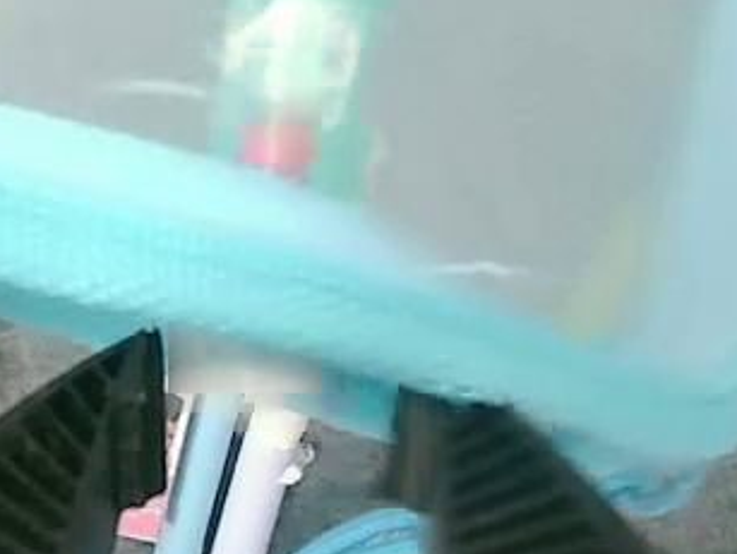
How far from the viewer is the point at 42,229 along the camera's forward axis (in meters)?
0.124

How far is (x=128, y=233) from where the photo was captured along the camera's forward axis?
0.408 ft

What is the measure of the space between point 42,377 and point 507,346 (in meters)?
0.147

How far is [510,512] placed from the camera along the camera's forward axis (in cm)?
10.4

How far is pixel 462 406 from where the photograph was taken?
12.0cm

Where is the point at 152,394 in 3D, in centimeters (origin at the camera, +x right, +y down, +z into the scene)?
(-2.4, 1.3, 11.9)

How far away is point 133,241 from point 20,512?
37 millimetres

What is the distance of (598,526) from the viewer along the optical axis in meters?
0.103

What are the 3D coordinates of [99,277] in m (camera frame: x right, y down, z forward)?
(-0.031, 0.000, 0.123)

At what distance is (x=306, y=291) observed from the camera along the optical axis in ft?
0.394

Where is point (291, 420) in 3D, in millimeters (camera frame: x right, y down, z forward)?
(-17, 32, 242)

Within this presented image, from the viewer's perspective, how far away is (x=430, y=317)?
0.394ft

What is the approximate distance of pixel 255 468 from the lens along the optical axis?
0.245 metres

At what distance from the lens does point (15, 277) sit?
0.409 feet

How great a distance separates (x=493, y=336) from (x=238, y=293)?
2.9 centimetres
